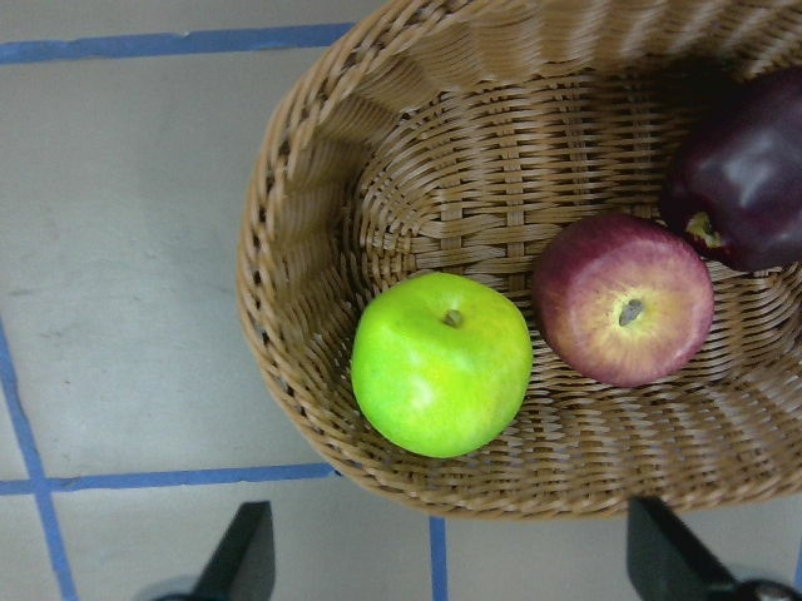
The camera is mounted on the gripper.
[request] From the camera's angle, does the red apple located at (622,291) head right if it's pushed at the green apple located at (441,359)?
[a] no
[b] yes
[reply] a
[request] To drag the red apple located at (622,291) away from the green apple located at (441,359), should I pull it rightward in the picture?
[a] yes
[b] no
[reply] a
